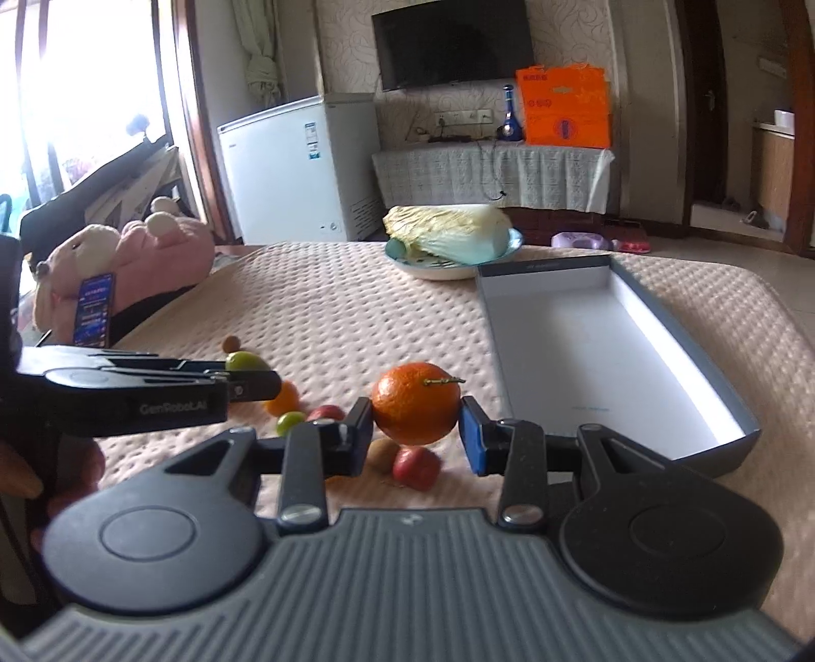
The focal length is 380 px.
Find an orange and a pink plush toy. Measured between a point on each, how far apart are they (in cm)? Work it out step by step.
Orange: pixel (414, 398), depth ≈ 13.0 cm
Pink plush toy: pixel (162, 253), depth ≈ 53.9 cm
Difference in the image plane ≈ 45.1 cm
Depth difference = 53.9 − 13.0 = 40.9 cm
Distance = √(difference in the image plane² + depth difference²) = √(45.1² + 40.9²) = 60.9 cm
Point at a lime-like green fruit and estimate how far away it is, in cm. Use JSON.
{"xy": [255, 361], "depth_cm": 22.2}
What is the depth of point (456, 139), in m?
2.048
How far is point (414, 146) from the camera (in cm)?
202.0
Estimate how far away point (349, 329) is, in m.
0.433
